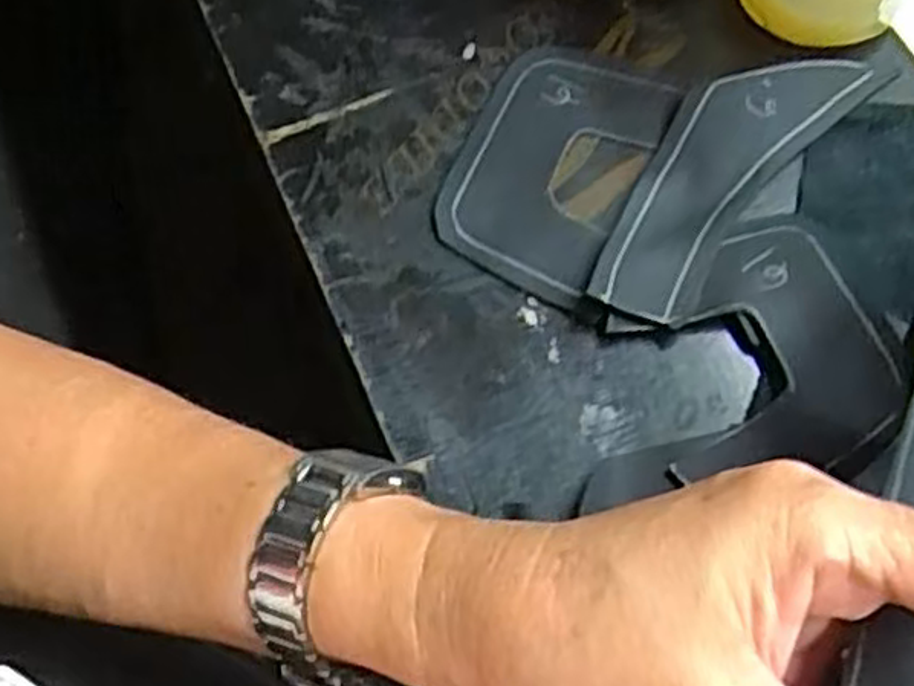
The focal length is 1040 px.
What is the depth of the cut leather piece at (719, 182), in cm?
35.1
